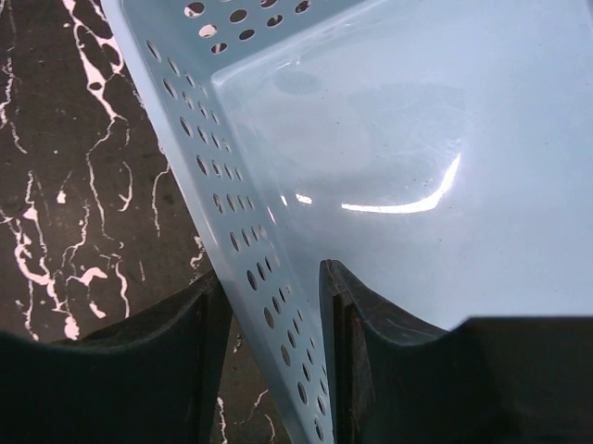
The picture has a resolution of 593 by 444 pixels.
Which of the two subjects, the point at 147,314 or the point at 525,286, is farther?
the point at 525,286

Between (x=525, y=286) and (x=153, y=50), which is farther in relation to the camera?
(x=525, y=286)

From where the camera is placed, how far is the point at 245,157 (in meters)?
0.196

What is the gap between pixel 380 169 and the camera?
0.631ft

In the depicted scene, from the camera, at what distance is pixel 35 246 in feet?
0.685

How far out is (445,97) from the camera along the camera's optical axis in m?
0.187

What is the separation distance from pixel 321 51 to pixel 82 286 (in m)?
0.187

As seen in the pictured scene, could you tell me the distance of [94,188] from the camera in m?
0.205

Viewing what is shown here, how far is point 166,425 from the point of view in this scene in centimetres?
7.2

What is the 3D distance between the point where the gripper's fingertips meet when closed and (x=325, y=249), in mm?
53

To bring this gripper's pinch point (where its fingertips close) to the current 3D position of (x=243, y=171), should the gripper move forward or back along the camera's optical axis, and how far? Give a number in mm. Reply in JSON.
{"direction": "forward", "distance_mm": 37}

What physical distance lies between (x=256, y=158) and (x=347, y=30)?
0.271ft

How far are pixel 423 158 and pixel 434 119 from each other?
21mm

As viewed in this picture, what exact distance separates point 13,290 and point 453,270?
9.85 inches

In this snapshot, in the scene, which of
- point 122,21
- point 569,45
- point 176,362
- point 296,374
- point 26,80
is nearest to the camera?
point 176,362

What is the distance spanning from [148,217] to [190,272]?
0.039 meters

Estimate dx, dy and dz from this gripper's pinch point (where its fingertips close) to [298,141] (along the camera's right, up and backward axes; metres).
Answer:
(0.009, 0.061, -0.045)

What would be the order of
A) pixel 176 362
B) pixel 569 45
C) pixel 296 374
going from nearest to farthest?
pixel 176 362 → pixel 296 374 → pixel 569 45

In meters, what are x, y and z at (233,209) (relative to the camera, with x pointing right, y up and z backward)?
(-0.025, 0.006, -0.144)

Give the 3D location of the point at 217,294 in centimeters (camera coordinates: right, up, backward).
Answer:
(-2.5, -2.2, -11.6)

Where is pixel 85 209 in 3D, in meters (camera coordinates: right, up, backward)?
(-0.120, 0.009, -0.206)

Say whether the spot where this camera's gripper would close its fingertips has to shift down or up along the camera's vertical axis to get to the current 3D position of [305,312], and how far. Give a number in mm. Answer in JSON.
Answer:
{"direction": "down", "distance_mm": 28}

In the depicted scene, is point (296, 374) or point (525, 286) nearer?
point (296, 374)

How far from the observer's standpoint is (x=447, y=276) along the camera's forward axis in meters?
0.192

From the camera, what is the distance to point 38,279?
0.688 ft

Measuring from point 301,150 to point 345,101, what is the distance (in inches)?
1.35

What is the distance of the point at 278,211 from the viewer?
0.648 feet
